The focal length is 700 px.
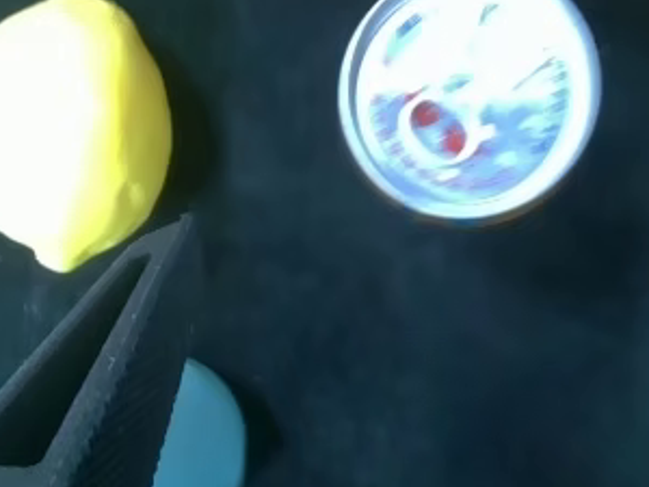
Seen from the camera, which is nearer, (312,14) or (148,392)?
(148,392)

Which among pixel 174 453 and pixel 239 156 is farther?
pixel 239 156

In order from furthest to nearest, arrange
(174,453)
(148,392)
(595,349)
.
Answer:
(595,349)
(174,453)
(148,392)

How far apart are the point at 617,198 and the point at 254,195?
0.130 m

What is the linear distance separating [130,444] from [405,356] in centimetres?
16.9

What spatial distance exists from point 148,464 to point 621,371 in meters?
0.192

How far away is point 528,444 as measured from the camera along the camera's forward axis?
0.253 meters

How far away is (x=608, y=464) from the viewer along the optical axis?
9.75 inches

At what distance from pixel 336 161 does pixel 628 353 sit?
0.413ft

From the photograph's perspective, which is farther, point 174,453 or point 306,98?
point 306,98

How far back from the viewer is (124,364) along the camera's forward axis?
0.098 meters

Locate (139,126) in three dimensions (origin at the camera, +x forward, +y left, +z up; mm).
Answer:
(235, 58, 37)

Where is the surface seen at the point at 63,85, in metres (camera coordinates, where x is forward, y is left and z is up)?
(0.216, 0.075, 0.046)

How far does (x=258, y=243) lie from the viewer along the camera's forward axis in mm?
262

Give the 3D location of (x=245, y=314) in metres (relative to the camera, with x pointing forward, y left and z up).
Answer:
(0.267, 0.029, -0.027)

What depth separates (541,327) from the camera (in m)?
0.246

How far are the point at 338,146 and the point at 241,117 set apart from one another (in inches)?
1.45

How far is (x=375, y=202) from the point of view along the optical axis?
251mm

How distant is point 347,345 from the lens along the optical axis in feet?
0.857

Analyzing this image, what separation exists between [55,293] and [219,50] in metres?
0.112

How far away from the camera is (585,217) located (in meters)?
0.240

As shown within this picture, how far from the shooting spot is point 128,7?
0.264m

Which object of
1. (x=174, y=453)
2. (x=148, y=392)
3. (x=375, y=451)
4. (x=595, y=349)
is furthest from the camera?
(x=375, y=451)
